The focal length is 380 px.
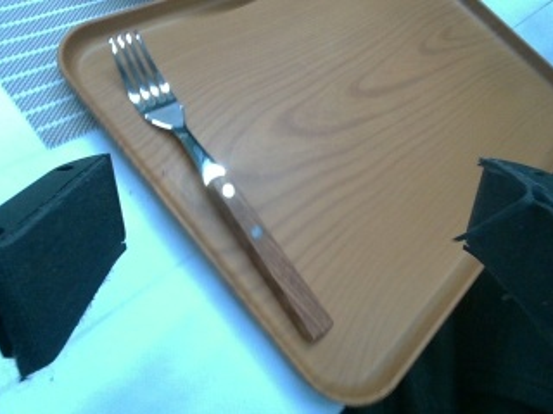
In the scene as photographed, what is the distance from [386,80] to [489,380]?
0.718 ft

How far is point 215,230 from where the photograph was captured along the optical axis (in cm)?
20.1

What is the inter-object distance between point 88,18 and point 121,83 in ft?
0.19

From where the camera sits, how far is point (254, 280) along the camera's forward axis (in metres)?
0.20

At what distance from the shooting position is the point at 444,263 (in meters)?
0.24

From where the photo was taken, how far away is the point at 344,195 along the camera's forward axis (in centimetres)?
23.6

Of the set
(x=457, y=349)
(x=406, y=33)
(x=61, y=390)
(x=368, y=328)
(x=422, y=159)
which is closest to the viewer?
(x=61, y=390)

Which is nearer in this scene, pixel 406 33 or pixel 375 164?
pixel 375 164

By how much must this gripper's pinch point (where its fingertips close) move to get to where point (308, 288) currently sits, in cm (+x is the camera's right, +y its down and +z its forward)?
(1.4, 4.9, 9.5)

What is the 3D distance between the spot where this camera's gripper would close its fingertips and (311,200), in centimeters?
12.1

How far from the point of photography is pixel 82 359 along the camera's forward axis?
0.16 metres

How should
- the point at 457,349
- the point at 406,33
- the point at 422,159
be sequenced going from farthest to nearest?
the point at 406,33, the point at 422,159, the point at 457,349

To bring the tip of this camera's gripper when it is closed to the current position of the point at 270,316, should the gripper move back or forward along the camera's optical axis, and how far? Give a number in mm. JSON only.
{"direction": "forward", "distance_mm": 82}

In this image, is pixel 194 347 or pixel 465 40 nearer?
pixel 194 347

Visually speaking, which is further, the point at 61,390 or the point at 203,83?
the point at 203,83

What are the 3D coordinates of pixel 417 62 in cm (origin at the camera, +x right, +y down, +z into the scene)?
(11.8, -12.2, 31.7)

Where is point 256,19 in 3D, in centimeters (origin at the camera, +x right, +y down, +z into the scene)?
(-1.5, -14.1, 28.0)

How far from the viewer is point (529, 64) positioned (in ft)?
1.20

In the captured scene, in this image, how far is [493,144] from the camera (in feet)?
0.99

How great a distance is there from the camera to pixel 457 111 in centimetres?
30.6

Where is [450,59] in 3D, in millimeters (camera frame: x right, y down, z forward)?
(154, -131, 334)

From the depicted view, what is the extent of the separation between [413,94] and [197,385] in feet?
0.85

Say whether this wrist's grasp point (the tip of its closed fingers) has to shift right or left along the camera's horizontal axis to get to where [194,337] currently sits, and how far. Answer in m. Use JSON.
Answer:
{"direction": "left", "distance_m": 0.042}

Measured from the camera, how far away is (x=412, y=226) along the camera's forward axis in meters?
0.24

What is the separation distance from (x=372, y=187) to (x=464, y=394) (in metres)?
0.13

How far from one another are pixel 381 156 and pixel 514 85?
0.614 feet

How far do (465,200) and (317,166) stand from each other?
0.11m
